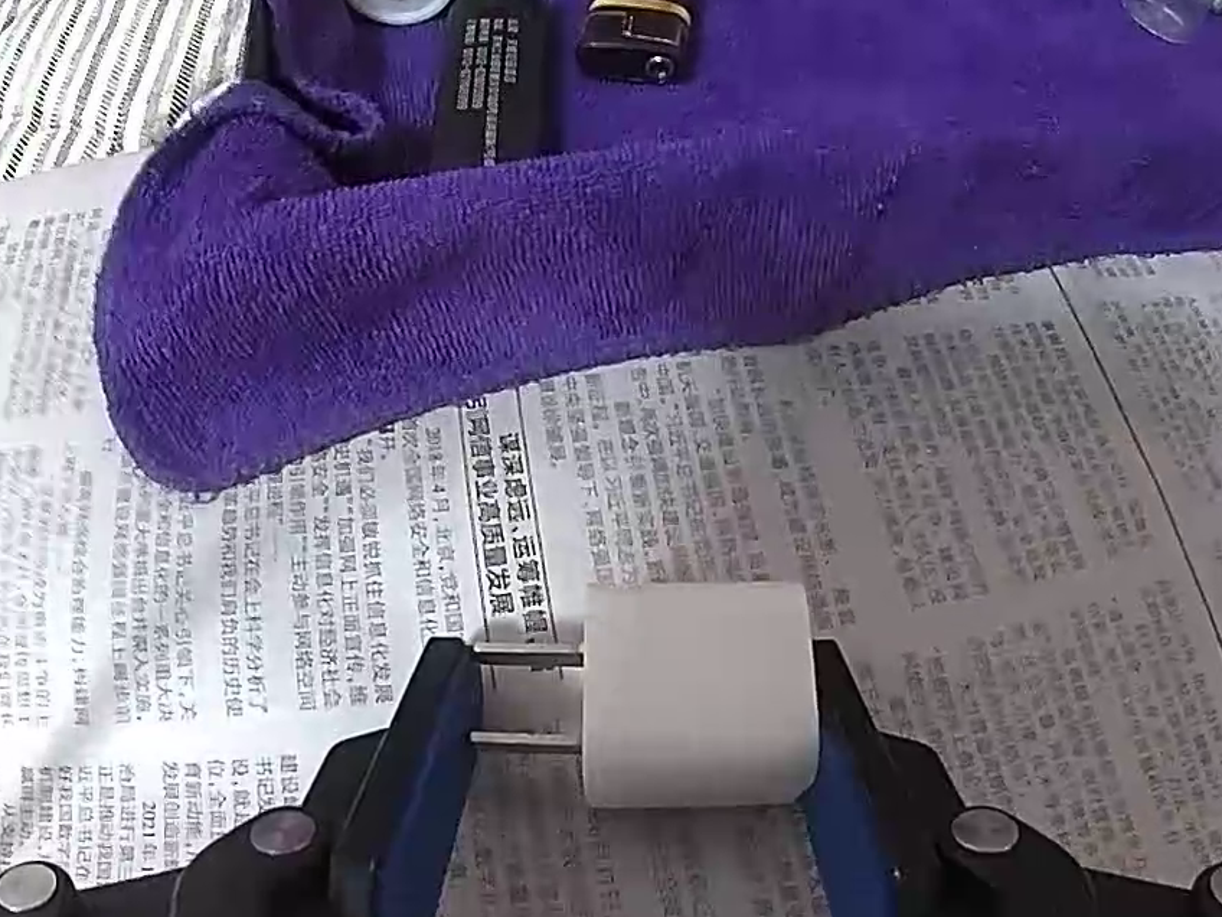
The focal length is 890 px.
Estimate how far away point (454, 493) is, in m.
0.140
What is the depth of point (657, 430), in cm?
14.8
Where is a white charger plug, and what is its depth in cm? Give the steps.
Pixel: (699, 695)
Opposite edges: (644, 587), (647, 808)
Size in pixels = sqrt((647 - 644)^2 + (808 - 587)^2) = 221 px
Physical size ≈ 2.7 cm
Depth = focal length * physical size / size in pixels = 890 * 2.7 / 221 = 10.9 cm
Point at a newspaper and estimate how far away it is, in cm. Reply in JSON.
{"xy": [933, 475], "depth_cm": 14.6}
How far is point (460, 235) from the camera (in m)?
0.125
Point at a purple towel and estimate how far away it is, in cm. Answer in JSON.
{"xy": [861, 156], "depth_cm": 13.2}
